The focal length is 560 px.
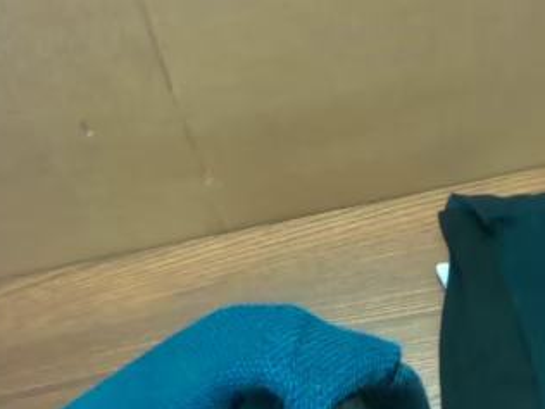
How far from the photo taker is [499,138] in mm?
681

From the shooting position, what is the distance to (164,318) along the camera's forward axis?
0.689 metres

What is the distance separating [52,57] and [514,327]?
537mm

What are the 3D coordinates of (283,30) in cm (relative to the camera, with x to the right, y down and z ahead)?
(1.2, -16.8, 53.6)

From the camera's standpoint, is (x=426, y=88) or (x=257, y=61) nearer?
(x=257, y=61)

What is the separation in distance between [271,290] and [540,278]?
30.9 cm

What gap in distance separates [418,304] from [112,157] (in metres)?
0.382

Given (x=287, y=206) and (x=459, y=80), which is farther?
(x=287, y=206)

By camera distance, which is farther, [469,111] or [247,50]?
[469,111]

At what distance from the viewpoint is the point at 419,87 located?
60.6 centimetres

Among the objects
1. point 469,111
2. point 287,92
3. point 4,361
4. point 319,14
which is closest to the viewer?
point 319,14

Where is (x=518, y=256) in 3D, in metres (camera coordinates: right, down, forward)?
(0.283, 0.060, 0.627)

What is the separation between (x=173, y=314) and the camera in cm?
69.0

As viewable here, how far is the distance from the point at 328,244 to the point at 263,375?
625 millimetres

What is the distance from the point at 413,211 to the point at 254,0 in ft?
1.134

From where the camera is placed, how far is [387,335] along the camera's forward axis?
62.0 centimetres

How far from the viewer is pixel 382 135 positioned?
0.655 metres

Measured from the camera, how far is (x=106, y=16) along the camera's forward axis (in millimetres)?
505

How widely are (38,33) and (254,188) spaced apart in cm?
30.0

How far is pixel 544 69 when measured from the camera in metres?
0.605

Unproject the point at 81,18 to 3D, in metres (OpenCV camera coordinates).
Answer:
(-0.168, -0.165, 0.503)

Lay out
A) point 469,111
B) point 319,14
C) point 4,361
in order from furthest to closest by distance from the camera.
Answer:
point 4,361 > point 469,111 > point 319,14

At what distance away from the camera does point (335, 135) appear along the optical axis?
647mm
